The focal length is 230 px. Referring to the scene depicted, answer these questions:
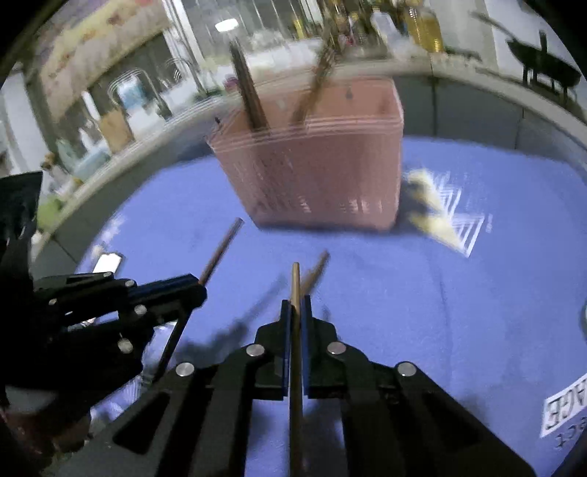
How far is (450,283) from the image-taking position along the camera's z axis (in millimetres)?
147

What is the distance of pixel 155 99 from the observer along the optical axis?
80.4 centimetres

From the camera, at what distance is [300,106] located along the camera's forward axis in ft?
0.663

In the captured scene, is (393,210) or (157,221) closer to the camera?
(393,210)

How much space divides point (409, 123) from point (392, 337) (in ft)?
2.553

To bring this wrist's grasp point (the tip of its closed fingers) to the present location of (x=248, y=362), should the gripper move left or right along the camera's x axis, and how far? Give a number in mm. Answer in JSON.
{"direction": "left", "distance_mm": 18}

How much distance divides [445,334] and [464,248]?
82mm

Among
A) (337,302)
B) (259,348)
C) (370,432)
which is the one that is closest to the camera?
(370,432)

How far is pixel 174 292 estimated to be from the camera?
0.411 feet

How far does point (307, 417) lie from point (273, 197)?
18.2 cm

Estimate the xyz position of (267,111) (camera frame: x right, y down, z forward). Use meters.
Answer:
(-0.031, -0.155, 0.215)

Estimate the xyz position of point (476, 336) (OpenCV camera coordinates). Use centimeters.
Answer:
(13.1, 6.1, 11.6)

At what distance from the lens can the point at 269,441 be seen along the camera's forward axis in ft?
0.373

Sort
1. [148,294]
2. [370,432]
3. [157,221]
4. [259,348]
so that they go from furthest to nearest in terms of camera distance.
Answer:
[157,221] → [148,294] → [259,348] → [370,432]

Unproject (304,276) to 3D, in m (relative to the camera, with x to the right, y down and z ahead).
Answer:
(0.007, 0.021, 0.192)

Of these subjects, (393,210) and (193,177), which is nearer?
(393,210)

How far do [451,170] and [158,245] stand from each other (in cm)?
42.1

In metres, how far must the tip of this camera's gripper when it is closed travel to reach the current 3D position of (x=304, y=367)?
0.055

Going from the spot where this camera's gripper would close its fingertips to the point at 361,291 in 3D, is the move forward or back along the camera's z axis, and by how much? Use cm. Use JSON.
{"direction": "forward", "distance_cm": 4.0}

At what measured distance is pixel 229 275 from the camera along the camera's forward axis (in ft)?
0.705

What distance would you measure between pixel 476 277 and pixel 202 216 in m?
0.327

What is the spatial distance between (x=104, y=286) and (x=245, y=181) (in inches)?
5.84

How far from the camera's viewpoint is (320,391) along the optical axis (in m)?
0.066

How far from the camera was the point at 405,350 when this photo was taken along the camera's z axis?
0.131 m

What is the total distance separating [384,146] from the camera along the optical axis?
0.133 meters

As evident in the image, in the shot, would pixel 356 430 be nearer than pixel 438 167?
Yes

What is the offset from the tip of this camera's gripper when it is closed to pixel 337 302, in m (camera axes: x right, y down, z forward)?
(0.031, 0.002, 0.040)
